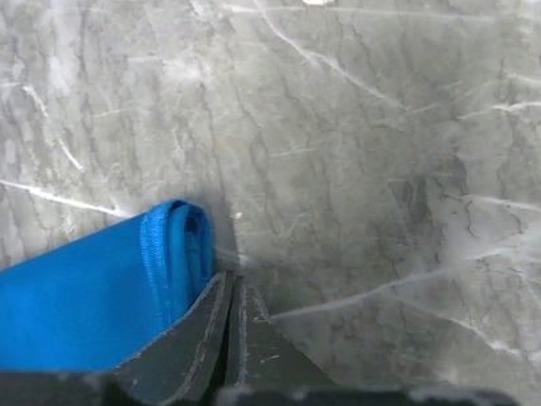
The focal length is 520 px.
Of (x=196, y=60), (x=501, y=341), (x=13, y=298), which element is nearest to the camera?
(x=501, y=341)

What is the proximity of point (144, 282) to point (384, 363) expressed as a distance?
0.078 metres

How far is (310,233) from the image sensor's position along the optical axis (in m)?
0.150

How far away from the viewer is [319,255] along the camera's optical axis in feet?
0.487

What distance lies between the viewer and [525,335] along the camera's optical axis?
0.413 feet

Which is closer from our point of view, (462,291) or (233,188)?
(462,291)

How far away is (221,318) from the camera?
0.370 ft

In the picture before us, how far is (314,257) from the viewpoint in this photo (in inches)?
5.88

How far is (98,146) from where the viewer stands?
0.185 meters

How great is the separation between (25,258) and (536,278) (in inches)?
6.89

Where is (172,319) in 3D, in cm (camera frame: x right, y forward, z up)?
(-2.9, 15.2, -3.5)

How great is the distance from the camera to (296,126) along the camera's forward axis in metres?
0.154

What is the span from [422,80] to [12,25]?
16.3 centimetres

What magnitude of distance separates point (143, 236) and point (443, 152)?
3.51 inches

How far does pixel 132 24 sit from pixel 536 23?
0.125 meters

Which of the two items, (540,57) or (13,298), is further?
(13,298)

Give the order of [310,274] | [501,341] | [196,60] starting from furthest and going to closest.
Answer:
1. [196,60]
2. [310,274]
3. [501,341]

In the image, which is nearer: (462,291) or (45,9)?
(462,291)

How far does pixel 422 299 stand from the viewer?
0.136 meters

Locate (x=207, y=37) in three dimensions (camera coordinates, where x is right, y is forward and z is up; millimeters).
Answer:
(-20, 168, 53)

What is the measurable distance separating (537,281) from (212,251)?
0.296 feet

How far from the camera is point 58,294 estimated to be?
7.14 inches

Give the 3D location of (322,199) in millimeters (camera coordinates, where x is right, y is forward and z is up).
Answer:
(15, 149, 1)
